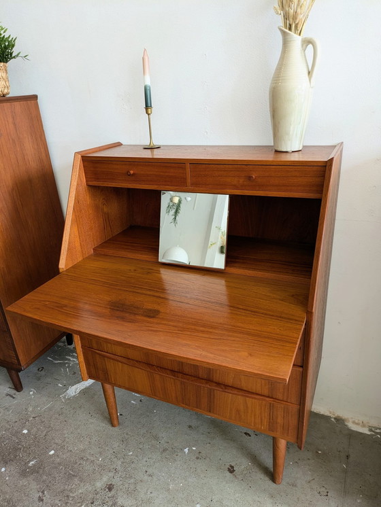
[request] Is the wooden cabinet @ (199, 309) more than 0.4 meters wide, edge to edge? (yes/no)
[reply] Yes.
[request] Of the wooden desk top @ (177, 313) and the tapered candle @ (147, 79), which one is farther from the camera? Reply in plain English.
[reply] The tapered candle.
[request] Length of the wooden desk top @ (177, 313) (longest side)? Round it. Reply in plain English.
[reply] Looks like 0.8 meters.
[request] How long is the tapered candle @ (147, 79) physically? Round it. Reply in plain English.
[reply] around 0.2 meters
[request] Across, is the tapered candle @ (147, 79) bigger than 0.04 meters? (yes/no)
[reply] No.
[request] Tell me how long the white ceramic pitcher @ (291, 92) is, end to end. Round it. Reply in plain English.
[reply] around 0.3 meters
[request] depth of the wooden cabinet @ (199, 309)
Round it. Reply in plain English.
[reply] 1.4 meters or so.
